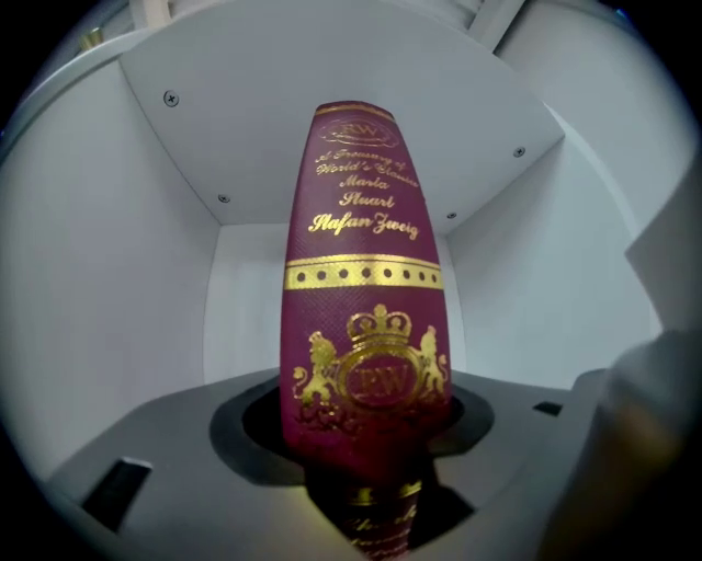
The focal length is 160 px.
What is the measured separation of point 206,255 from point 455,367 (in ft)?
1.296

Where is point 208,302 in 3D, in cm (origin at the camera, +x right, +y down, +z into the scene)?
(-18.9, 2.9, 17.9)

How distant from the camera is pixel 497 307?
177 millimetres

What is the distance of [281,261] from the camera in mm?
211

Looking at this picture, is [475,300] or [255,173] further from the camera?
[475,300]

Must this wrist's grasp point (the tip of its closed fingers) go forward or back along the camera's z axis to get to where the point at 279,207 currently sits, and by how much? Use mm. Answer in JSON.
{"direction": "forward", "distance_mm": 80}

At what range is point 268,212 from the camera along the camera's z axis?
19.5 centimetres

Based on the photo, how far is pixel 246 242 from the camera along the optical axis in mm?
208

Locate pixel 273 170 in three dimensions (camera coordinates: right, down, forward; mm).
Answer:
(-76, -109, 136)

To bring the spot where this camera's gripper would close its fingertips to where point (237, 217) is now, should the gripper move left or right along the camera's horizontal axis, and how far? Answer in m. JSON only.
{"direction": "left", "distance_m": 0.167}

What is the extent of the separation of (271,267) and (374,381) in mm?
199

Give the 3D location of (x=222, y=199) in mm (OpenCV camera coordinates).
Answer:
(-157, -99, 159)

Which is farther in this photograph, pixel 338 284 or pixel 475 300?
pixel 475 300

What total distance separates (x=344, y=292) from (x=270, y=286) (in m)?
0.175

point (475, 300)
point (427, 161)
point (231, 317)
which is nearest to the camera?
point (427, 161)

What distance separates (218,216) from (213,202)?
3.0 cm

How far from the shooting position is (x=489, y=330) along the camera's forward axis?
18.6 centimetres

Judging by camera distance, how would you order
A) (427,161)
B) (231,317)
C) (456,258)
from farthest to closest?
(456,258), (231,317), (427,161)

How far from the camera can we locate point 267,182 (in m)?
0.149

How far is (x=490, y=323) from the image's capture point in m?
0.185

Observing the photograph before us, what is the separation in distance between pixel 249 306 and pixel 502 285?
32.6cm

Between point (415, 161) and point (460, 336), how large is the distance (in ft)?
0.818

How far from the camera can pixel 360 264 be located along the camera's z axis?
60 mm

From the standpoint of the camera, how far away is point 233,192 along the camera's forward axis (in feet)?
0.500

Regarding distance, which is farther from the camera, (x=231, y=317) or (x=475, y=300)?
(x=475, y=300)

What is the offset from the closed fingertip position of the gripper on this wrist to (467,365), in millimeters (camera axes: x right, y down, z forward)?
(176, 81, 105)

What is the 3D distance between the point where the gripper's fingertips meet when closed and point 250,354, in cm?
15.1
